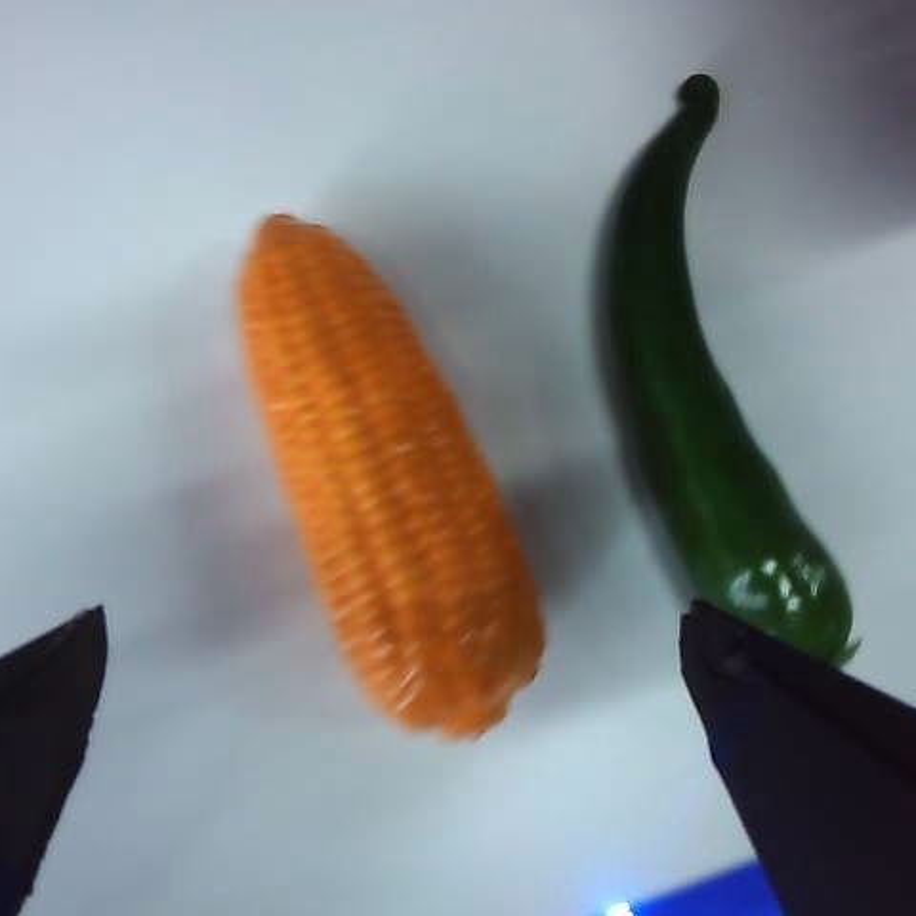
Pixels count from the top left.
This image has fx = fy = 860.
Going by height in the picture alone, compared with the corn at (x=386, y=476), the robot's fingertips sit lower.
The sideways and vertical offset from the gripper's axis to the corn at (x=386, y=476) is 0.002 m to the left and 0.001 m up.
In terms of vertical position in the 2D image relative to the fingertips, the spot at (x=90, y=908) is further down.
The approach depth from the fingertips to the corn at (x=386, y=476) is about 0.063 m.
